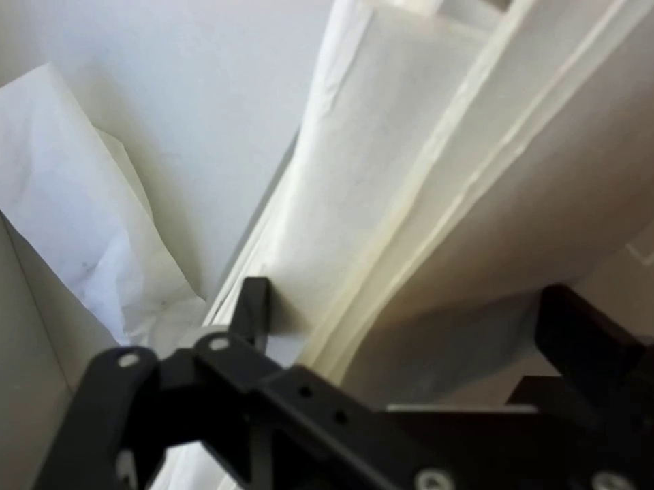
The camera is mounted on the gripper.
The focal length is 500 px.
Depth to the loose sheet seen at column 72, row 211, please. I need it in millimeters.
Approximately 313mm.

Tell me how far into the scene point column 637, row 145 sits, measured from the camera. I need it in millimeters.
Approximately 127mm.

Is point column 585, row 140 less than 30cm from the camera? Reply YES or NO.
YES.

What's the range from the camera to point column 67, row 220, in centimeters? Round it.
Approximately 32cm.

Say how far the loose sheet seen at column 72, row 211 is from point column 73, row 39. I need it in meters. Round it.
Approximately 0.11m.

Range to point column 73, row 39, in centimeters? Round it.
Approximately 30cm.

